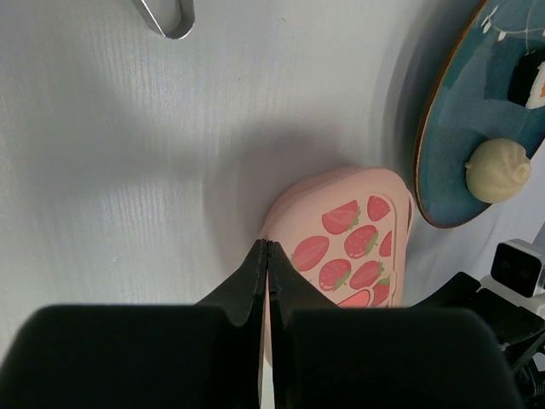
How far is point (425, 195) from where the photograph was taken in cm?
26.1

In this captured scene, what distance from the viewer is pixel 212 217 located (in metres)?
0.19

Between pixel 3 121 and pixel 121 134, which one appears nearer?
pixel 3 121

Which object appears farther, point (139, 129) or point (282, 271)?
point (139, 129)

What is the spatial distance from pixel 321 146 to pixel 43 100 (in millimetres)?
146

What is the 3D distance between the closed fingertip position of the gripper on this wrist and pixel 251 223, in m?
0.06

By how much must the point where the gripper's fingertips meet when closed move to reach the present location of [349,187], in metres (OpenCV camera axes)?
(0.040, -0.029, 0.018)

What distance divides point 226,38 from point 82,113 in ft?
0.23

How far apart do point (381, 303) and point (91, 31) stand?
21.8cm

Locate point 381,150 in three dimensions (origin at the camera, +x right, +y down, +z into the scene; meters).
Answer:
(0.079, -0.042, 0.244)

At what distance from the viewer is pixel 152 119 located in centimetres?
14.8

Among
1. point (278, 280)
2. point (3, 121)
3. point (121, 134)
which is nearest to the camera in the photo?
point (278, 280)

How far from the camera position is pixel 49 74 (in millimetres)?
121

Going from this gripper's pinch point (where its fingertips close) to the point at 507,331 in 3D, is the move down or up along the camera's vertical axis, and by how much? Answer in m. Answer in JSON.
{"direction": "down", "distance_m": 0.079}

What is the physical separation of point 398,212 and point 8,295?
0.20 metres

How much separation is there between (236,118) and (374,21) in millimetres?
100

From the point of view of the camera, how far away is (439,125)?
254 mm

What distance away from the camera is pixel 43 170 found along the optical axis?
13.4cm

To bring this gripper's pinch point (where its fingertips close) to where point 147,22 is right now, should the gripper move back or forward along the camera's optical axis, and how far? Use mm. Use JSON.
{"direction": "back", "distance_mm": 21}

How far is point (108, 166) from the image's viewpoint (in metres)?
0.15

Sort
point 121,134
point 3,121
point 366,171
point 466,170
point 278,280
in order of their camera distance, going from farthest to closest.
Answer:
1. point 466,170
2. point 366,171
3. point 121,134
4. point 3,121
5. point 278,280

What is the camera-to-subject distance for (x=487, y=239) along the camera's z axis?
45.4 cm

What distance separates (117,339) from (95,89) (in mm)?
129

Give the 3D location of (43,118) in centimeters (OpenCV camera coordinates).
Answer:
(-8.9, -3.4, 12.7)

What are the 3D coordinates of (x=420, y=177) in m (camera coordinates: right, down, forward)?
(0.104, -0.021, 0.235)

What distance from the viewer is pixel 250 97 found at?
6.67 inches

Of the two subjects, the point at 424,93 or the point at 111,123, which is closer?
the point at 111,123
